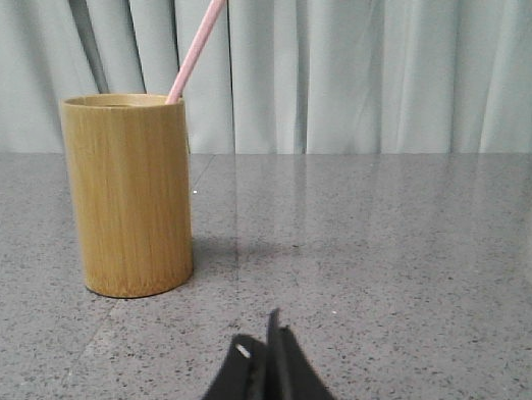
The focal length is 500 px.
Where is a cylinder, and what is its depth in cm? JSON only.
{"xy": [129, 194], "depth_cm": 32.3}
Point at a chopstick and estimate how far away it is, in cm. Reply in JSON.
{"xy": [196, 50], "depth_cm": 32.3}
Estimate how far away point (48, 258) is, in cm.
41.9
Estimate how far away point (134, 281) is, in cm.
34.6
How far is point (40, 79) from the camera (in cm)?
74.7
